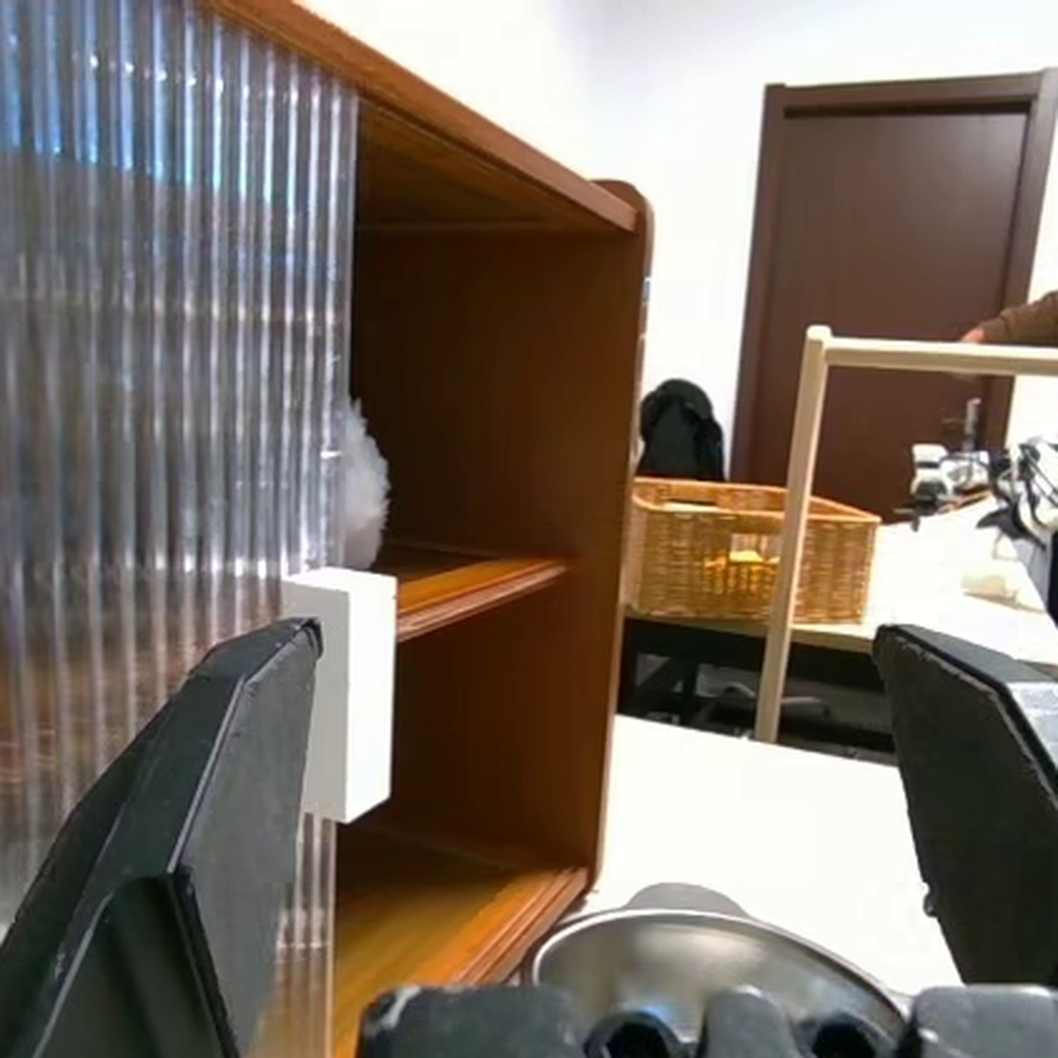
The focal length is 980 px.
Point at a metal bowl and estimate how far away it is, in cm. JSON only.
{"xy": [663, 963], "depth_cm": 37.9}
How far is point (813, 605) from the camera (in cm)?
105.9
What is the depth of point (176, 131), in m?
0.212
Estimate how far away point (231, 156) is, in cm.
22.7
